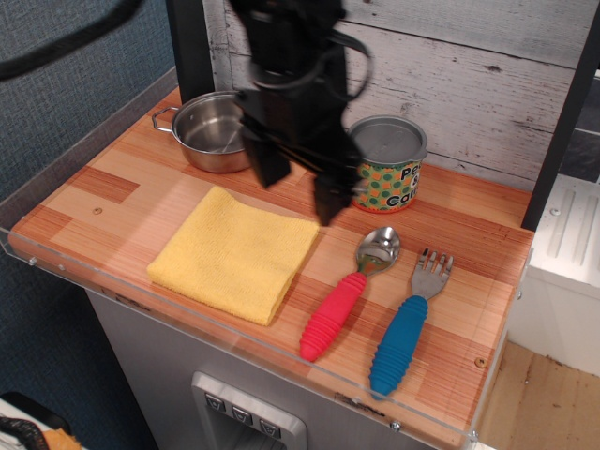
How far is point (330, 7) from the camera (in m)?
0.279
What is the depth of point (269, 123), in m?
0.337
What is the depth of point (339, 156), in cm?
32.2
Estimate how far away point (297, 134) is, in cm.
32.4
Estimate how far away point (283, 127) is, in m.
0.328
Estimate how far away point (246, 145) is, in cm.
37.4
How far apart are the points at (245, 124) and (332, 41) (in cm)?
9.3
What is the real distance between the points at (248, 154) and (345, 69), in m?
0.092
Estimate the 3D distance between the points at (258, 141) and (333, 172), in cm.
6.1
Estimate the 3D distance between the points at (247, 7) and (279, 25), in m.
0.030
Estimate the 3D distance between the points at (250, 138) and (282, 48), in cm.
9.1
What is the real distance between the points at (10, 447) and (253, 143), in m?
0.212
